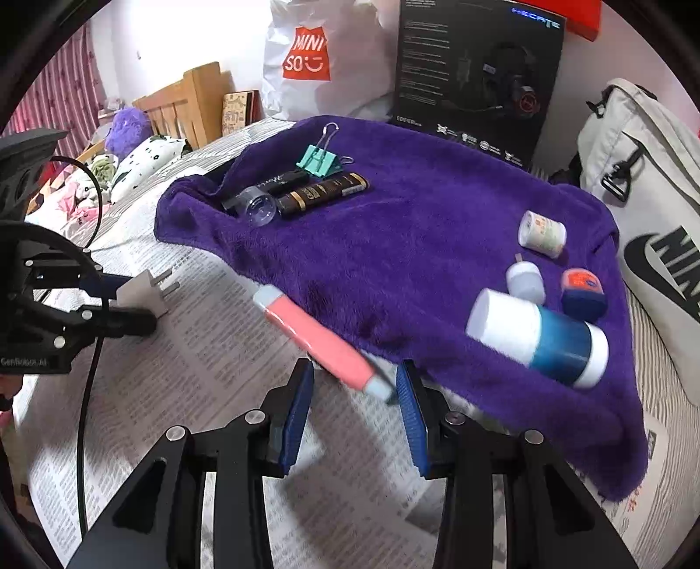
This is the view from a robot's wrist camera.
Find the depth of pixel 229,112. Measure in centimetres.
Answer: Around 61.9 centimetres.
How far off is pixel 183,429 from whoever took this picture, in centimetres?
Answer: Around 6.4 centimetres.
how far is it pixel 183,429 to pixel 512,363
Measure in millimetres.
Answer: Around 119 millimetres.
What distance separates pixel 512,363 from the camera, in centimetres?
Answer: Around 9.1 centimetres.
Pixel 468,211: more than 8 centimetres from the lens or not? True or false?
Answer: True.
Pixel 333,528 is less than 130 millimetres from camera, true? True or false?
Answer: True.
